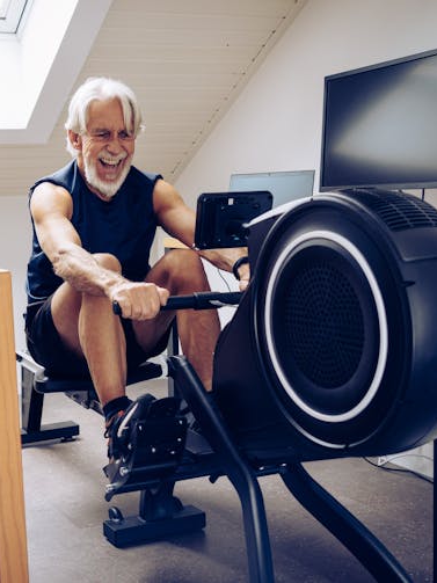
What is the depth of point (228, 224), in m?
1.501
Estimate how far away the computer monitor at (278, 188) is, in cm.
261.5
